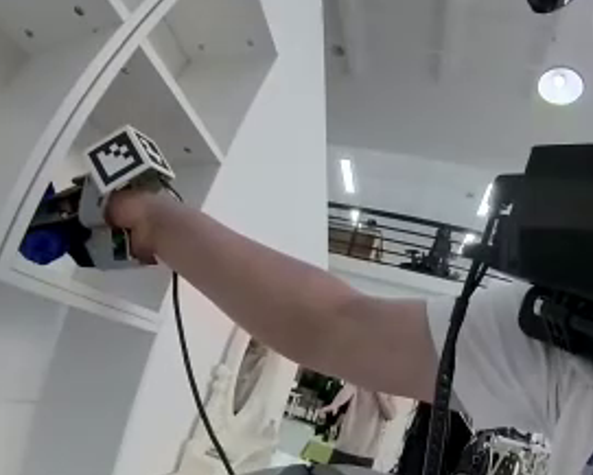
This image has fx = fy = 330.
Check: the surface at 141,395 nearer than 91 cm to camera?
Yes.
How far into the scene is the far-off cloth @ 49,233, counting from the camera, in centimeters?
Close to 36.5 cm.
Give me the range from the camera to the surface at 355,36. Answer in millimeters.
Maybe 4592 mm.
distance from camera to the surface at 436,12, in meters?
About 3.929 m from the camera.
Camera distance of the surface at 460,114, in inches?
Looks like 187.9 in.
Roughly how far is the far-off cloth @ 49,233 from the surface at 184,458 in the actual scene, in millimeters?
About 1032 mm, straight-line.
